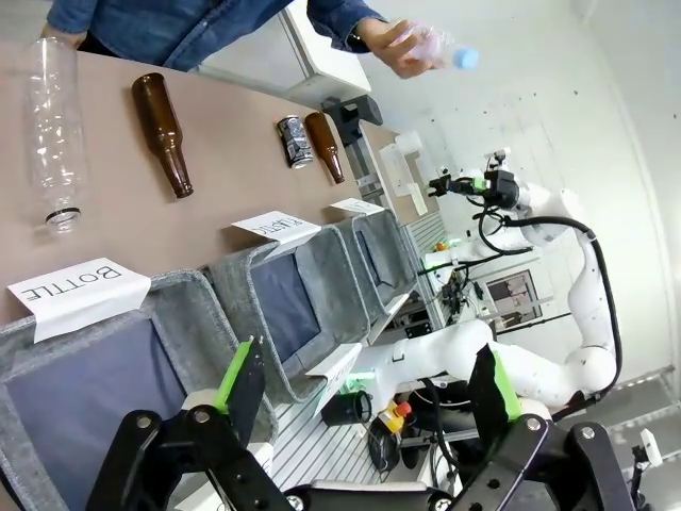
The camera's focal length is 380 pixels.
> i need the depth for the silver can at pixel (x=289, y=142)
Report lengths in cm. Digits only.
86.5
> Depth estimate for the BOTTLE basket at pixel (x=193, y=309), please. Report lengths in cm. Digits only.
43.7
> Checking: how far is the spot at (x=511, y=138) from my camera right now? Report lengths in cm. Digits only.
364.3
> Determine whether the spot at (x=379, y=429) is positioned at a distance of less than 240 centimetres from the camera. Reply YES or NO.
YES.
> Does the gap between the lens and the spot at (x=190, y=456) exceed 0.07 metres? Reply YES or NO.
YES.
